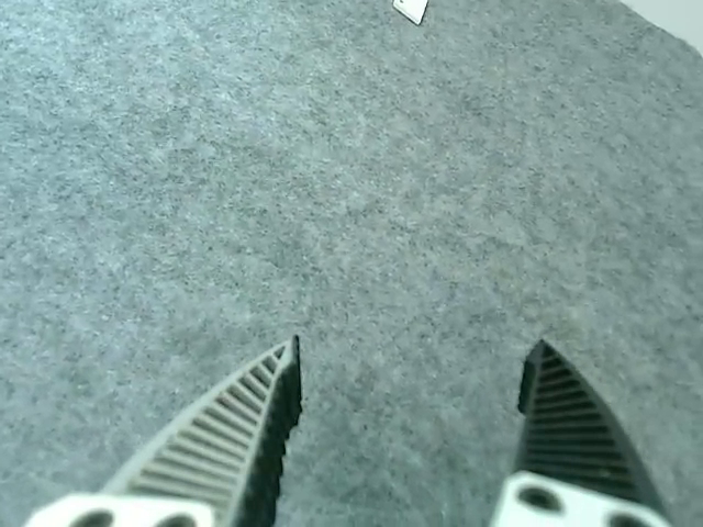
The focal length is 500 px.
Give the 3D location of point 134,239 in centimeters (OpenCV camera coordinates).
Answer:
(-6.7, -0.6, 16.2)

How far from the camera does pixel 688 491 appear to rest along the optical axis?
0.185 metres

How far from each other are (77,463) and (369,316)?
9.6 cm

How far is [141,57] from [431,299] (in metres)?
0.140

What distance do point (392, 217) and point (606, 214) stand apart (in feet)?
0.328

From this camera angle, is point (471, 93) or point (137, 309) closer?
point (137, 309)

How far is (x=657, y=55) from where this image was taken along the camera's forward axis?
0.264 meters

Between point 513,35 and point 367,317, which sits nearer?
point 367,317

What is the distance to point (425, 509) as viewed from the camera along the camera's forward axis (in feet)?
0.504

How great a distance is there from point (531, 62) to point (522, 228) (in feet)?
0.293

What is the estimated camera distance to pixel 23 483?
129 millimetres

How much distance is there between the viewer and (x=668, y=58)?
0.265 metres

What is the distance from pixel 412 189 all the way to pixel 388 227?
2.1 cm

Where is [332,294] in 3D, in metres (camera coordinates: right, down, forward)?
(-0.003, 0.012, 0.173)

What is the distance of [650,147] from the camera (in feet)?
0.784

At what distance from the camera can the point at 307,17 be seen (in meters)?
0.214

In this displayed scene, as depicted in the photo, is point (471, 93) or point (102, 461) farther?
point (471, 93)

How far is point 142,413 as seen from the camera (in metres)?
0.142

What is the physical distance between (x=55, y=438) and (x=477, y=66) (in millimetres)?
216

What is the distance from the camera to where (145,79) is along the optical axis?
0.184 m

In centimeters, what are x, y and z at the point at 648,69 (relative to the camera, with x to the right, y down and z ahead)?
(15.8, -9.7, 25.8)
